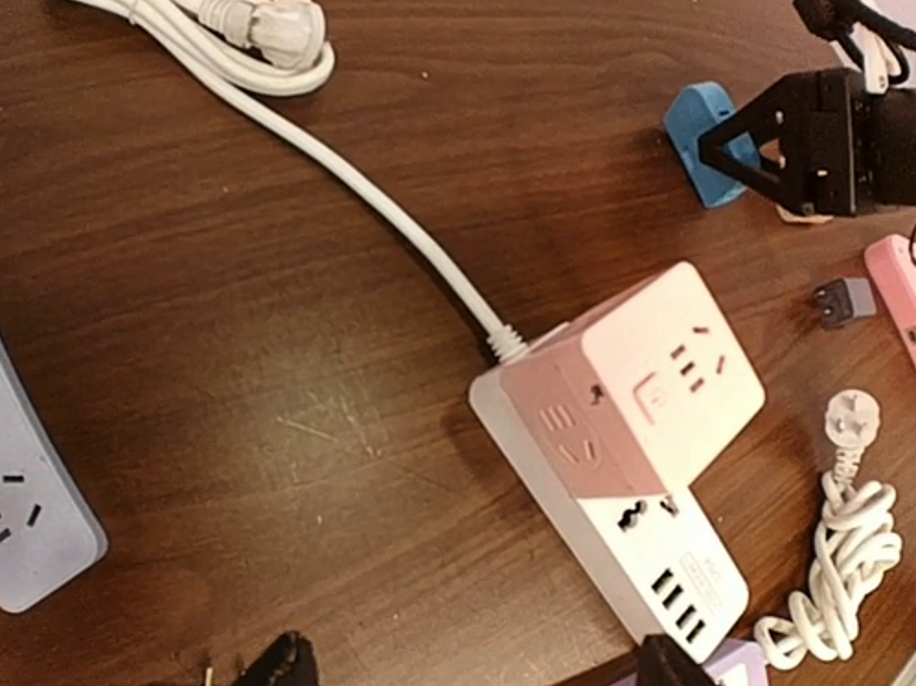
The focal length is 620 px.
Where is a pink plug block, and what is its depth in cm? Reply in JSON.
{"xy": [635, 392], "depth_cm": 17.9}
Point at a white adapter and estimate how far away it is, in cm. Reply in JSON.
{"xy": [22, 521], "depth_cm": 15.6}
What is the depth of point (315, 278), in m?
0.246
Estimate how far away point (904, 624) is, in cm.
33.8
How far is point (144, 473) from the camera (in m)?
0.200
